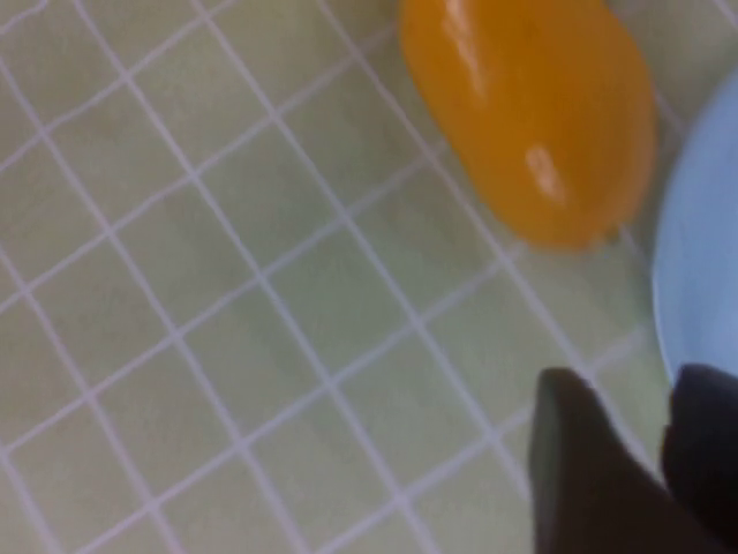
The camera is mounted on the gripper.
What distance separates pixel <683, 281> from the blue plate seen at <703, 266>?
Around 0.4 inches, point to point.
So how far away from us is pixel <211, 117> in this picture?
11.3 inches from the camera.
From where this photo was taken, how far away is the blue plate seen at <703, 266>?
Somewhere near 10.1 inches.
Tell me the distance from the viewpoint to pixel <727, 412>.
It's about 4.0 inches away.
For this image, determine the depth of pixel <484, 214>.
Roughly 10.7 inches from the viewpoint.
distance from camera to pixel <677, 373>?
Close to 9.9 inches.
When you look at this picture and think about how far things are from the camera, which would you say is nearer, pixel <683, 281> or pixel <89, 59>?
Pixel <683, 281> is closer.
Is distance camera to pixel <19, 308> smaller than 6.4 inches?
No.
